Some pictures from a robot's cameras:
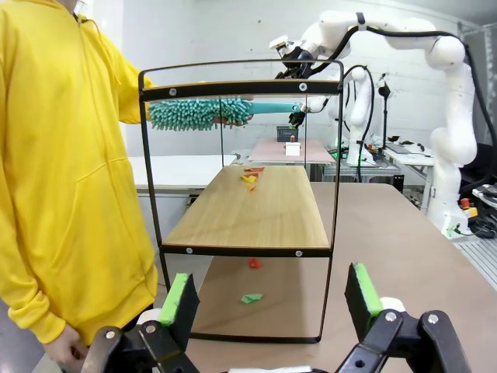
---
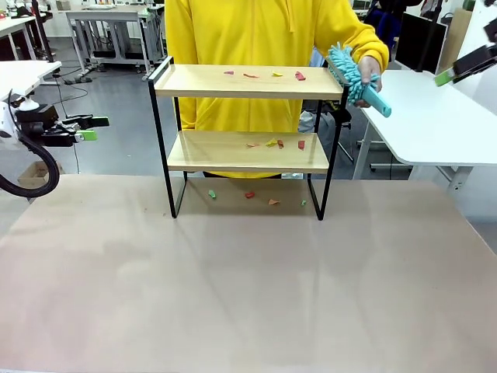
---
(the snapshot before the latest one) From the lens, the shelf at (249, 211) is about 41 cm away.
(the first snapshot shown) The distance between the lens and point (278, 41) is 76 cm.
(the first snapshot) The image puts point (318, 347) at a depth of 35 cm.
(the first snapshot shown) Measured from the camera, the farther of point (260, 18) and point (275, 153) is point (260, 18).
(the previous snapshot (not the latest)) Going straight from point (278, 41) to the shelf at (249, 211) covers 62 cm.
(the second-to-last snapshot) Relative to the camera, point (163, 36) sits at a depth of 215 cm.
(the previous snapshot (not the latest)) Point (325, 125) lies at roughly 303 cm from the camera.
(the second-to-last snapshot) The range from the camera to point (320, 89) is 25 cm.
